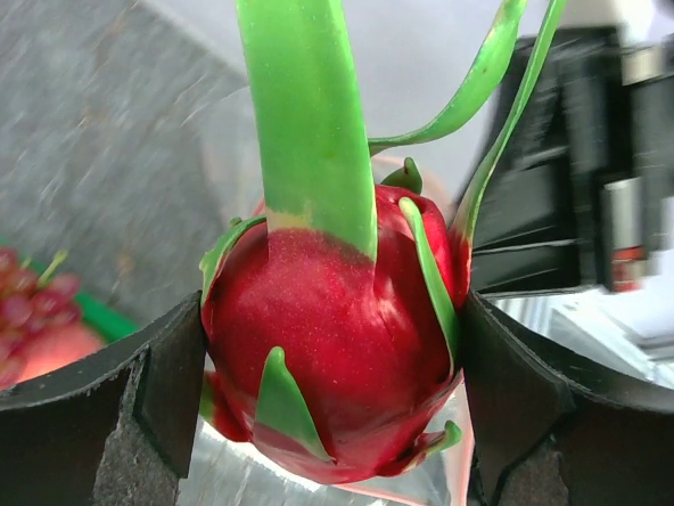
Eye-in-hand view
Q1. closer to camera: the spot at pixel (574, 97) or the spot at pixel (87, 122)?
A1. the spot at pixel (574, 97)

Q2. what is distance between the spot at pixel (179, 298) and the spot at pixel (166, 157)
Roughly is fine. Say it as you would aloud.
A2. six inches

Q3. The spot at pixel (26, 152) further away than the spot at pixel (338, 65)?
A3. yes

